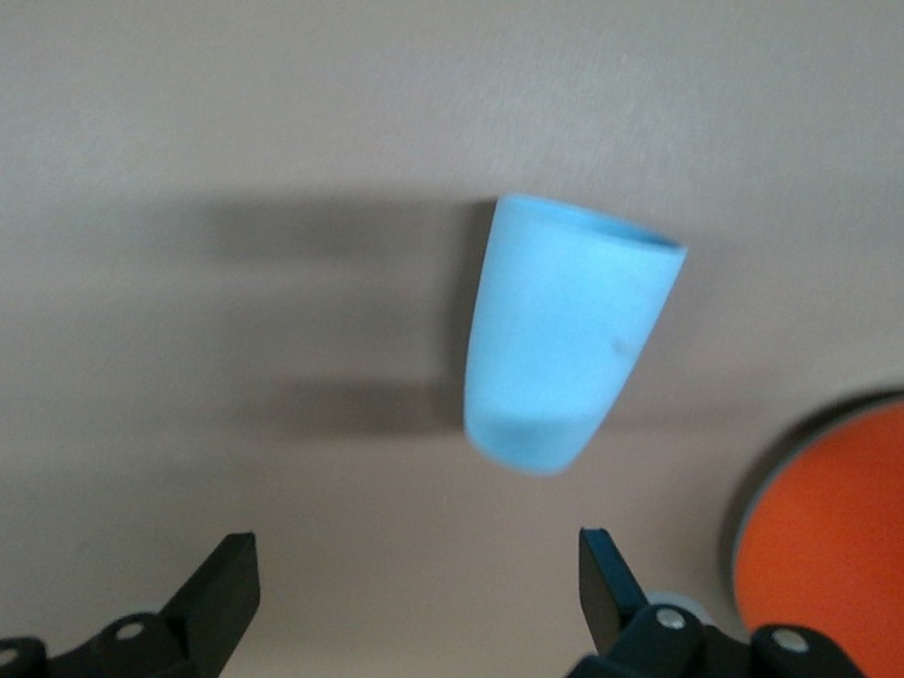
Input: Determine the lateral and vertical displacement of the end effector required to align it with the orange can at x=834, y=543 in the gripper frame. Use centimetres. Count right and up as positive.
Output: 16.8, -3.1
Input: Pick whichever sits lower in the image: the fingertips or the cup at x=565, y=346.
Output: the fingertips
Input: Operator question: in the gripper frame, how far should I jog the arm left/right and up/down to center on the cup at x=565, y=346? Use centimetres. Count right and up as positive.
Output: 5.3, 5.2
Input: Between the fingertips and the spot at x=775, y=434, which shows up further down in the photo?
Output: the fingertips
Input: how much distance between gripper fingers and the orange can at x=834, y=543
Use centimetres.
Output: 18.0
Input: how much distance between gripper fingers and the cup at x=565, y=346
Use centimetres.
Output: 8.8
